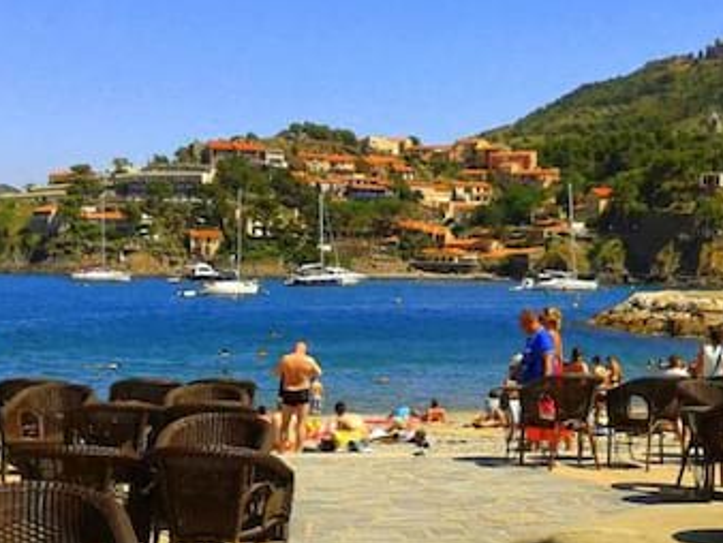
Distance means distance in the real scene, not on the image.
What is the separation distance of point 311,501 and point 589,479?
7.98 ft

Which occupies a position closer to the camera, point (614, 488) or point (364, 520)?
point (364, 520)

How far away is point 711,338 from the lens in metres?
13.7

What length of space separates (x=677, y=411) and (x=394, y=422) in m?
8.23

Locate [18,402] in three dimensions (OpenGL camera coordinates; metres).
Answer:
(-2.19, -0.84, -8.73)

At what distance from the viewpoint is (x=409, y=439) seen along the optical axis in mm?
16381

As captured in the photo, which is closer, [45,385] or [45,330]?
[45,385]

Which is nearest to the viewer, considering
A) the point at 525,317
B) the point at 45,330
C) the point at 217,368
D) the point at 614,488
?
the point at 614,488

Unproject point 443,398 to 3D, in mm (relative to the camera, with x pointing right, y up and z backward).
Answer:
(2076, -3200, -34242)

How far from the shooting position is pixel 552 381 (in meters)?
11.1

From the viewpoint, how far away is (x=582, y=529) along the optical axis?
17.6ft

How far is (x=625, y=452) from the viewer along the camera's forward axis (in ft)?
41.6

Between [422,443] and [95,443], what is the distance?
6853 mm

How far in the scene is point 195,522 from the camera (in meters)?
5.81

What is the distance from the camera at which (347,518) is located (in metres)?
8.60

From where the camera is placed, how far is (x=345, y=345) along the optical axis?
60.2m

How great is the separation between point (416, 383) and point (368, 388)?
78.2 inches

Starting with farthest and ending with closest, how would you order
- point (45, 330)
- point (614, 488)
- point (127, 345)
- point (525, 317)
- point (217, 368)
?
1. point (45, 330)
2. point (127, 345)
3. point (217, 368)
4. point (525, 317)
5. point (614, 488)

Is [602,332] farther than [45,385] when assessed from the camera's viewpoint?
Yes

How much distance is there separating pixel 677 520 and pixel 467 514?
11.1 feet

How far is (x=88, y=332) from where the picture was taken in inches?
2812

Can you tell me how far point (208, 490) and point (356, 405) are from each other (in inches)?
1034

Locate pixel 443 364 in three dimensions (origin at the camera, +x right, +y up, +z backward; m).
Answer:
(2.94, -3.32, -48.52)
